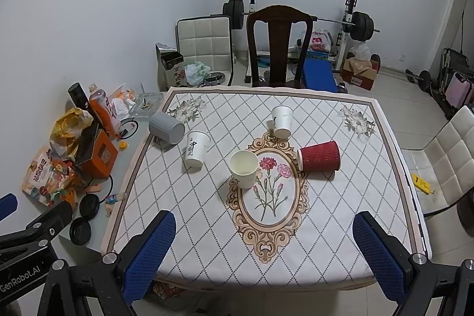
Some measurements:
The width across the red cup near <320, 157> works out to 7.2 centimetres.
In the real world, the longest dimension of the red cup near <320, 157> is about 11.7 centimetres.
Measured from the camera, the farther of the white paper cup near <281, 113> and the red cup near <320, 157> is the white paper cup.
